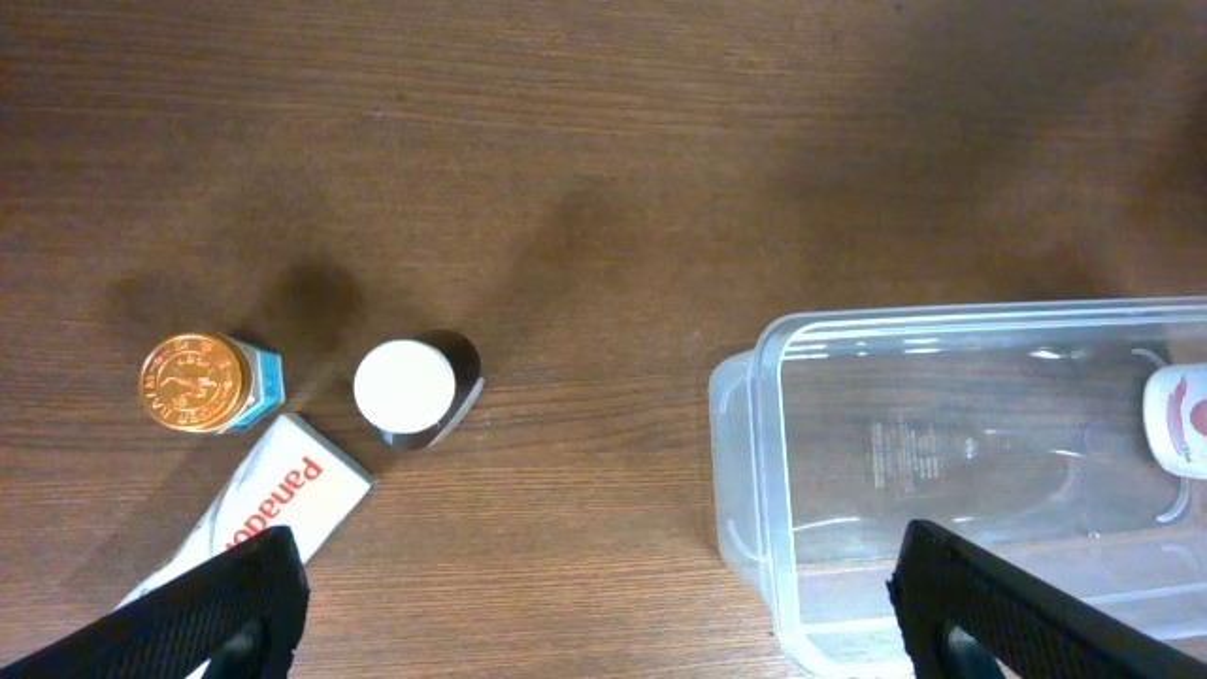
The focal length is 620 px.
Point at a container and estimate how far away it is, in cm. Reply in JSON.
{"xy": [212, 378], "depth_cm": 23.9}
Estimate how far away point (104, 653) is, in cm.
6.0
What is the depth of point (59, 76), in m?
0.294
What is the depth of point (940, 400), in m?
0.342
